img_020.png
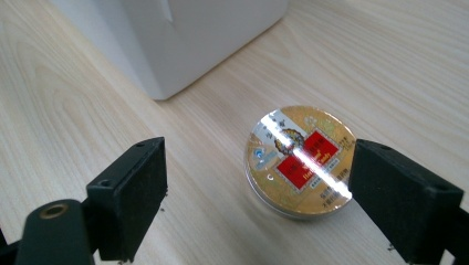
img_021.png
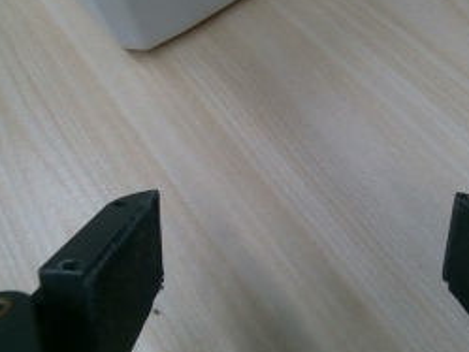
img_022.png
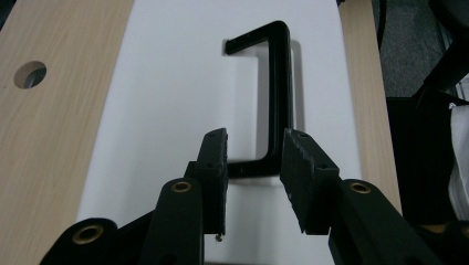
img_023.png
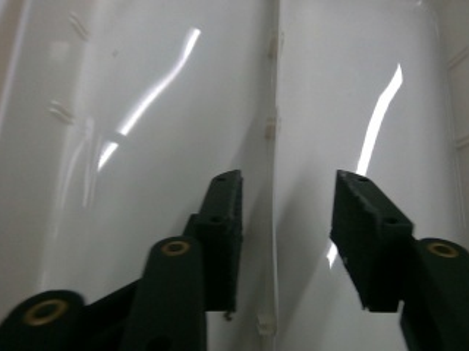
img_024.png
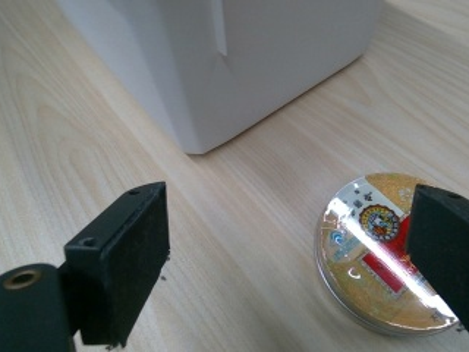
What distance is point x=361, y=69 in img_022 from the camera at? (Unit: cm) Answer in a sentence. The estimated depth of point x=361, y=69 in img_022 from the camera is 34 cm.
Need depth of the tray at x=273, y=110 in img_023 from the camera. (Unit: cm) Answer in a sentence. From where the picture was taken, the tray at x=273, y=110 in img_023 is about 14 cm away.
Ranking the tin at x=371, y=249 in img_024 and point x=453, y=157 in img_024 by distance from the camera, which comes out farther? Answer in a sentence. For the tin at x=371, y=249 in img_024 versus point x=453, y=157 in img_024, the deeper object is point x=453, y=157 in img_024.
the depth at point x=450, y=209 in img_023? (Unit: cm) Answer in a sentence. The camera is separated from point x=450, y=209 in img_023 by 13 cm.
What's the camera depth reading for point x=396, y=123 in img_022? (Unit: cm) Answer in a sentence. The camera is separated from point x=396, y=123 in img_022 by 44 cm.
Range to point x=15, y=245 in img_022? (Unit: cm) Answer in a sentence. The distance from the camera to point x=15, y=245 in img_022 is 28 cm.
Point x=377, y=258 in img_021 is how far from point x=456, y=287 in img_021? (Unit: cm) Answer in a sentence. A straight line from point x=456, y=287 in img_021 to point x=377, y=258 in img_021 would be 5 cm long.
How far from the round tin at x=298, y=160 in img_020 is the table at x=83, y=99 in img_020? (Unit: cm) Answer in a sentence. The vector from the table at x=83, y=99 in img_020 to the round tin at x=298, y=160 in img_020 has a length of 17 cm.
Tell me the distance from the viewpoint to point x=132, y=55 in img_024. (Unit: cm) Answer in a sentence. The camera sees point x=132, y=55 in img_024 at a depth of 14 cm.
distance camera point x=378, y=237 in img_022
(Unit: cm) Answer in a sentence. Point x=378, y=237 in img_022 appears at a camera distance of 5 cm.
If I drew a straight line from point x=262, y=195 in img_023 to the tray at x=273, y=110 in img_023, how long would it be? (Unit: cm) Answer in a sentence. Point x=262, y=195 in img_023 and the tray at x=273, y=110 in img_023 are 4 cm apart.
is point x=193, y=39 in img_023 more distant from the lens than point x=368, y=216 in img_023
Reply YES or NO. YES
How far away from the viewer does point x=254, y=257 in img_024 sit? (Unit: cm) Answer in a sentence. Relative to the camera, point x=254, y=257 in img_024 sits at a depth of 16 cm.
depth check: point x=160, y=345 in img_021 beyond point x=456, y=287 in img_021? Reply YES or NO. YES
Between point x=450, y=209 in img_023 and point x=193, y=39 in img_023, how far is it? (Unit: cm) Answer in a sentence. The real-world distance between point x=193, y=39 in img_023 and point x=450, y=209 in img_023 is approximately 14 cm.
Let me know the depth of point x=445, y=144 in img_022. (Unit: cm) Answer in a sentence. In camera coordinates, point x=445, y=144 in img_022 has a depth of 40 cm.
